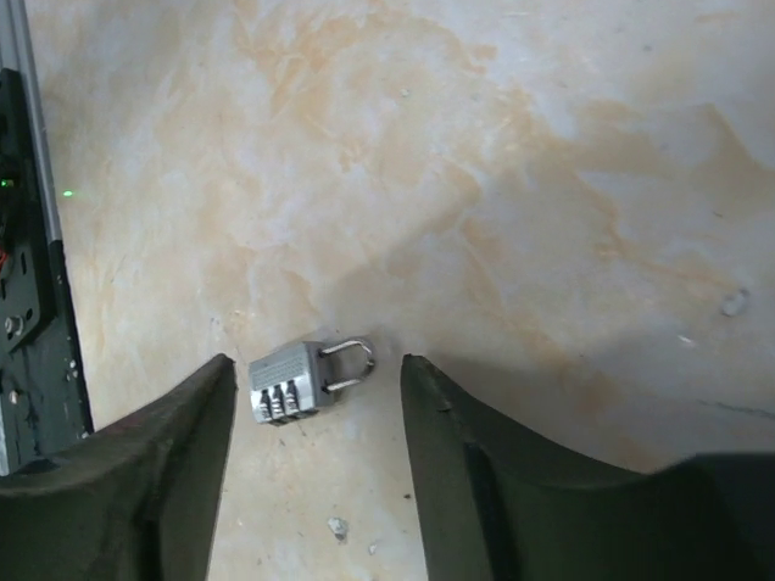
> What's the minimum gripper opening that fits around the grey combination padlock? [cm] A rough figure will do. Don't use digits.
Two centimetres.
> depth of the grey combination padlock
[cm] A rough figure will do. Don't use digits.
Seventeen centimetres.
